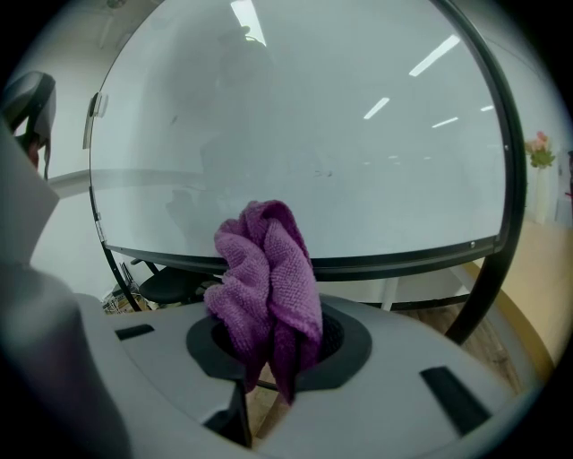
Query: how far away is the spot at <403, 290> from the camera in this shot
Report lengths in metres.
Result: 0.598 metres.
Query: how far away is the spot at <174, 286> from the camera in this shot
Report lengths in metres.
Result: 0.702 metres.
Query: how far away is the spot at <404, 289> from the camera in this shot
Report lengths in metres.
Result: 0.595 metres.
